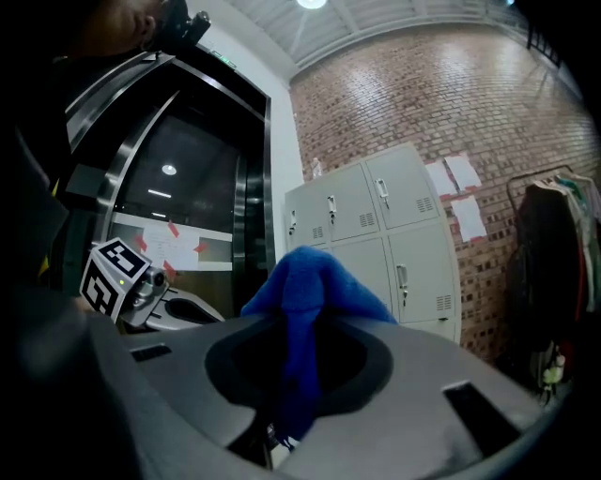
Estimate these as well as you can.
### Depth reading at the cloth near (305, 292) (inches)?
3.5 inches

### The point at (408, 162) is how far from the camera (inches)?
22.4 inches

### The point at (420, 172) — depth (inches)?
21.0 inches

### Give me the depth of the point at (356, 135). Use inches.
46.4 inches

### Compare the depth of the point at (408, 256) and the point at (284, 193). Which is farther?
the point at (284, 193)

### What's the distance from my viewpoint to the point at (401, 289) (inches)?
21.3 inches

### Is the camera more than 33 inches away from the point at (412, 284)?
no

### Judging from the image, how far is the cloth near (305, 292) from the point at (356, 135) (inches)?
63.8 inches

